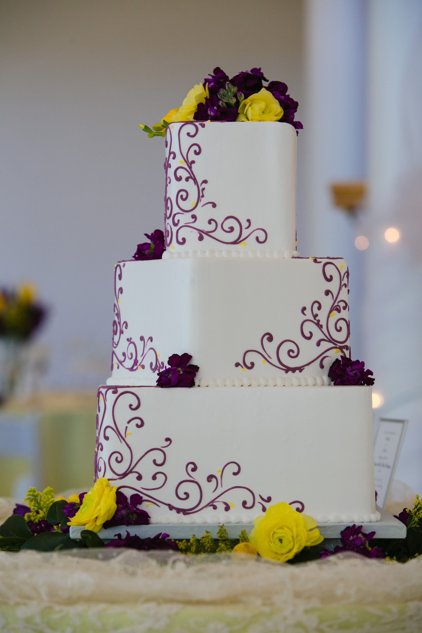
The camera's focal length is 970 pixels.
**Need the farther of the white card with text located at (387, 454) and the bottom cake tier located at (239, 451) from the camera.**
The white card with text.

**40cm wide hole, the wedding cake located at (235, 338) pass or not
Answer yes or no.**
Yes.

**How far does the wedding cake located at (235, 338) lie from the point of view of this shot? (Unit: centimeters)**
111.0cm.

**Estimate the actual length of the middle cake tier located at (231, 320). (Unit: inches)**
10.6in.

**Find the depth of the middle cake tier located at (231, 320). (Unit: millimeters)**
1111mm.

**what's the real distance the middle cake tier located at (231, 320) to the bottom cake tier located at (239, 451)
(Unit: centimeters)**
14.8cm.

